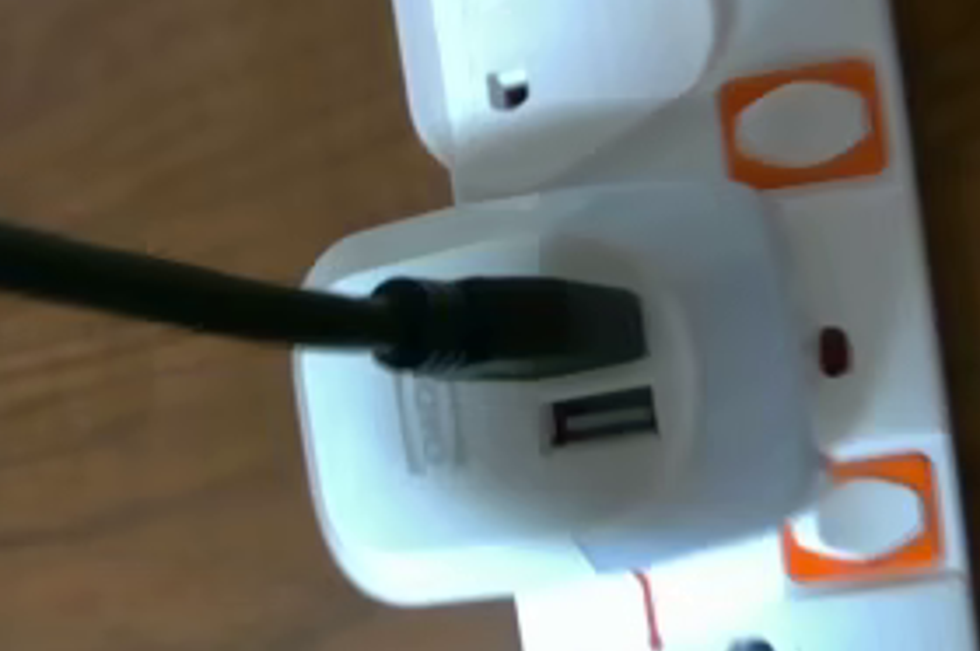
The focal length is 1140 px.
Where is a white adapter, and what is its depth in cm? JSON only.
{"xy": [505, 488], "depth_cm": 13.8}
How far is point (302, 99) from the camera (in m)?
0.21
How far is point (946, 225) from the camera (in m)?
0.17
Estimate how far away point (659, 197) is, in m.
0.13
